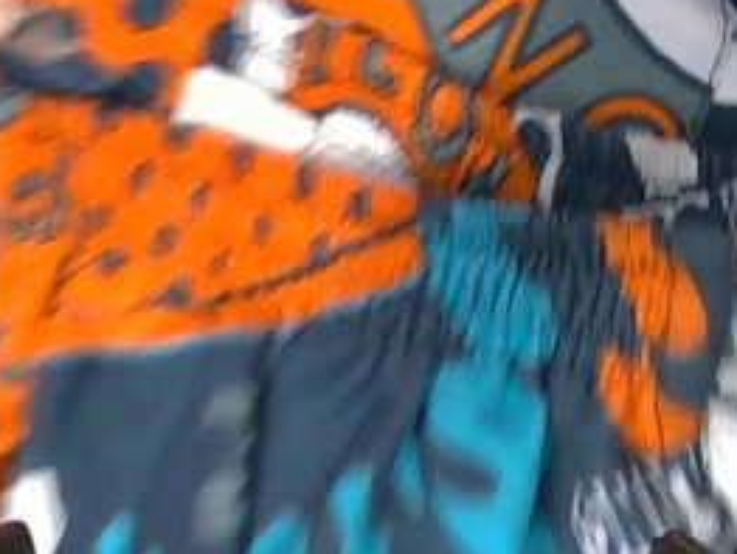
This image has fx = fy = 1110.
So how far away from us is the point seen at [378, 456] in this picture?
Approximately 19.1 cm.
What is the distance between point [15, 465] and point [288, 333], measured point to point?
Approximately 7.3 cm.
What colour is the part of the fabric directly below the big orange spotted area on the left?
Dark slate blue
the depth at point [15, 465]?
Approximately 23.0 cm.
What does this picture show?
It shows a blurry close-up of gathered, colourful printed fabric in orange, dark blue, turquoise and white.
What's the as-the-crow-flies distance from the point seen at [378, 456] to point [49, 7]?
Approximately 10.2 cm.
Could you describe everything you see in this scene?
Brightly patterned fabric fills most of the view, with orange, dark slate blue, turquoise and white areas. Parts of it are gathered and wrinkled, and there are dark spots on the orange section and bold letter-like shapes near the top. The image is blurry, and small dark tips show at the bottom corners.
